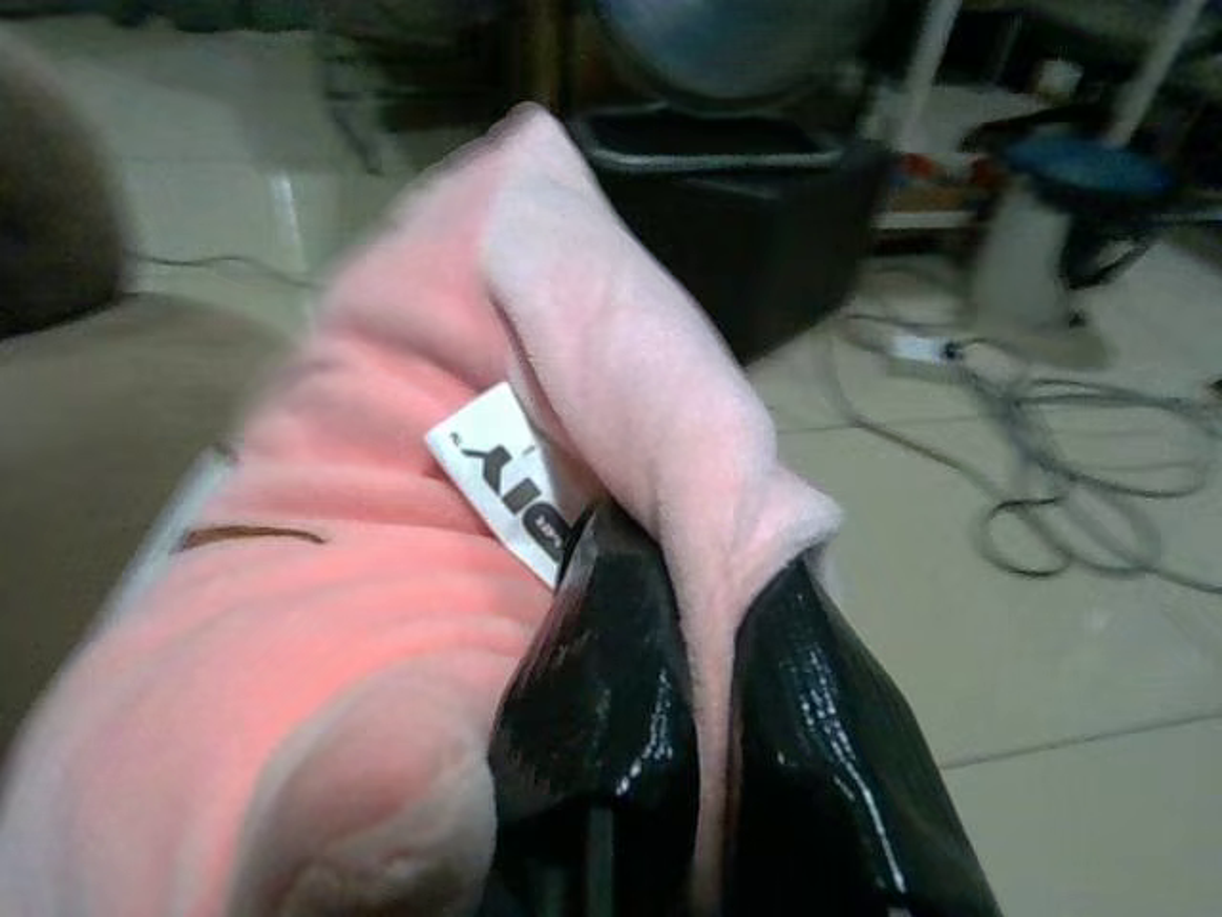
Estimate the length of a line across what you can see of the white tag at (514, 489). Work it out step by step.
True span ~ 1.4 cm
Edge pixels: (481, 517), (560, 453)
Apparent span = sqrt((560 - 481)**2 + (517 - 453)**2) = 102 px
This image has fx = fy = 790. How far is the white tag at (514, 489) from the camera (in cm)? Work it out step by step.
Depth = focal length * true span / apparent span = 790 * 1.4 / 102 = 10.8 cm
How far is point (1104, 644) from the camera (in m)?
0.993
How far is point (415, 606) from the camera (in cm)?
9.8
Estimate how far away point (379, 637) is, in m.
0.091
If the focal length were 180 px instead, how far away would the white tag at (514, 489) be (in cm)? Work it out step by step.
Depth = focal length * true span / apparent span = 180 * 1.4 / 102 = 2.5 cm
